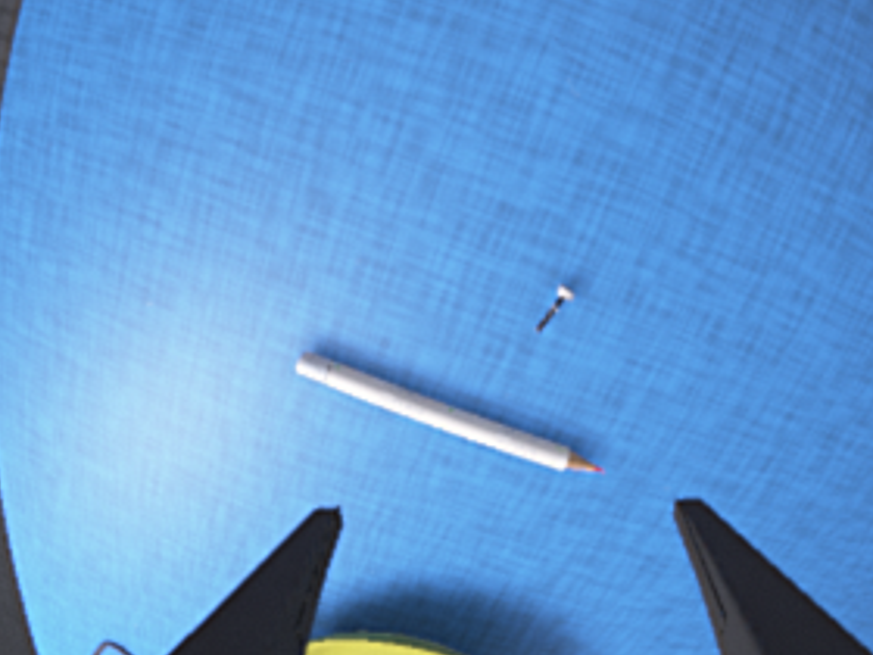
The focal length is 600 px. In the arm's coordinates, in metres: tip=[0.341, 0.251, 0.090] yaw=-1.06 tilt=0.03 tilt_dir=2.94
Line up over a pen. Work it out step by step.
Pen: pixel (438, 413)
Where the gripper would land: (507, 316)
Offset right in the image ≈ -0.030 m
Offset up in the image ≈ -0.039 m
Image right, in the arm's axes = (cos(yaw), sin(yaw)) = (cos(-1.06), sin(-1.06)) = (0.489, -0.872)
Image up, in the arm's axes = (-sin(yaw), cos(yaw)) = (0.872, 0.489)
Move = offset right × image right + offset up × image up = -0.030 × (0.489, -0.872) + (-0.039) × (0.872, 0.489) = (-0.049, 0.007) m
Target = tip + move = (0.341, 0.251) + (-0.049, 0.007) = (0.292, 0.258) m
Length of the move = √((-0.049)² + 0.007²) = 0.049 m
Lined up before the move (within 0.02 m)? 0.049 ≥ 0.02, so no
